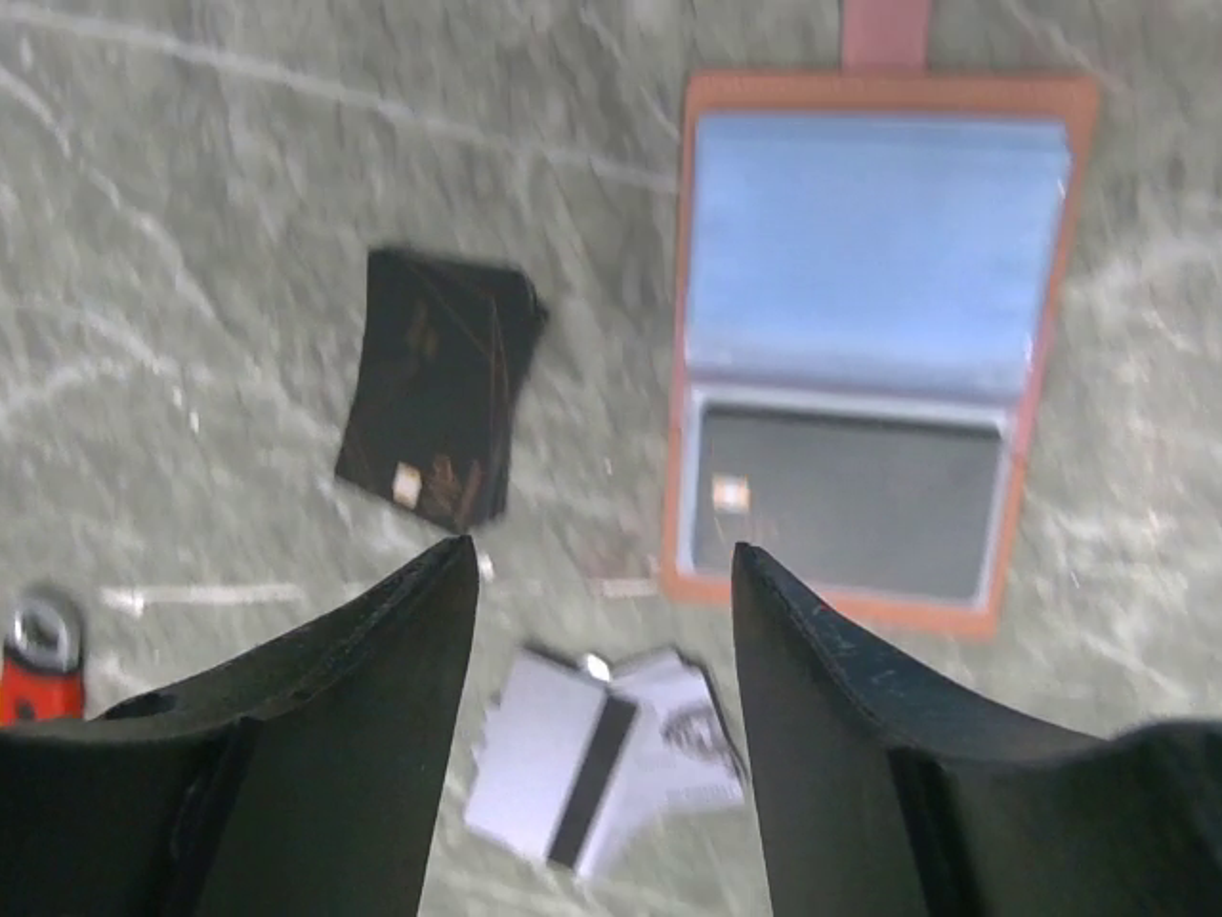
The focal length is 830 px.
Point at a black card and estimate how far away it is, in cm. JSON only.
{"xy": [455, 314], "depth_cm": 26.1}
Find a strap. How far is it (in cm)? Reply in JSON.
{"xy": [892, 46], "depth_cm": 21.6}
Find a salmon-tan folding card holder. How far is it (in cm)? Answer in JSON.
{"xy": [877, 209], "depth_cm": 22.3}
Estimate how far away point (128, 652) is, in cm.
34.6
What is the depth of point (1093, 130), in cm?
20.9
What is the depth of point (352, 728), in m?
0.084
